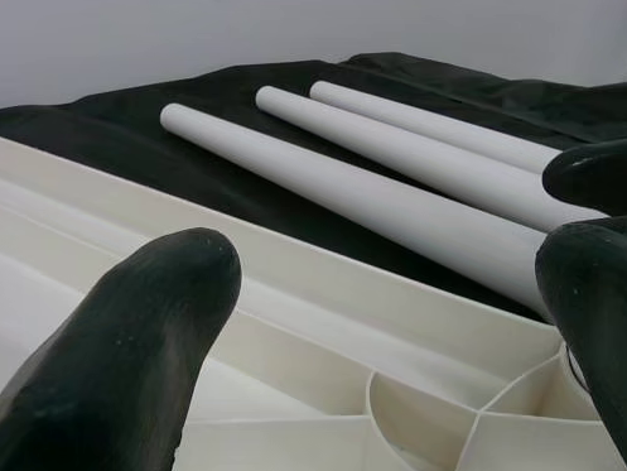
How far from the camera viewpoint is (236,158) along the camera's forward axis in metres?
0.439

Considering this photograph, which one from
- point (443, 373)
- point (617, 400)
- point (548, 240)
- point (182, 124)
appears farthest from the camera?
point (182, 124)

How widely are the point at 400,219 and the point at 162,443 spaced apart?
26.1 centimetres

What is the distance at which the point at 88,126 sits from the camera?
484 millimetres

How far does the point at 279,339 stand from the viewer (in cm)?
21.6

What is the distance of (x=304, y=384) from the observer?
8.42 inches

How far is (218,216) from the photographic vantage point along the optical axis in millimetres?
284

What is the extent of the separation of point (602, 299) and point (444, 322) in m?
0.156

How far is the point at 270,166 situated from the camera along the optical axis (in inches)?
16.08

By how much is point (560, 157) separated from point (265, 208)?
23.3 centimetres

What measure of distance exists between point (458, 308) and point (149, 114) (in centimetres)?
41.3

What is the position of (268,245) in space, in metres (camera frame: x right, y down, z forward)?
(-0.023, 0.005, 0.273)

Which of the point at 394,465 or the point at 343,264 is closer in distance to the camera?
the point at 394,465

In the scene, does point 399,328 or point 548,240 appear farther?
point 399,328

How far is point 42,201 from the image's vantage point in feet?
1.184

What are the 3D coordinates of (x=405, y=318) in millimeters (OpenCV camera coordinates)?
(44, 39, 242)

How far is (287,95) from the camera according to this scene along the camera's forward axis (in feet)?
1.770

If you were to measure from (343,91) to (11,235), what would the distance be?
14.60 inches

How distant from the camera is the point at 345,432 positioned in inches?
7.02

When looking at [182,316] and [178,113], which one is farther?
[178,113]

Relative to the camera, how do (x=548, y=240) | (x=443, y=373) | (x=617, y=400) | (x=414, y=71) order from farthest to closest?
(x=414, y=71) → (x=443, y=373) → (x=548, y=240) → (x=617, y=400)

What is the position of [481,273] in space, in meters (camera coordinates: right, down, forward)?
(0.093, 0.021, 0.279)

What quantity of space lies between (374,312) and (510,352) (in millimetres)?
65
